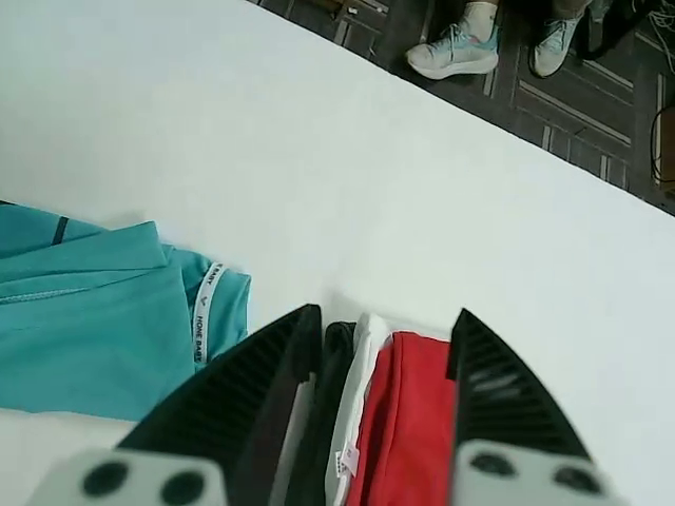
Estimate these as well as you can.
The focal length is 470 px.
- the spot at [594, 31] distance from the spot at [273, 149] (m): 1.64
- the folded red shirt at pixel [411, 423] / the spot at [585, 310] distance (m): 0.23
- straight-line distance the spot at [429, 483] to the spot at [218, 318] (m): 0.16
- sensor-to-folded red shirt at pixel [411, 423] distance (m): 0.29
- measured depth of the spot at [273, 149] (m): 0.36
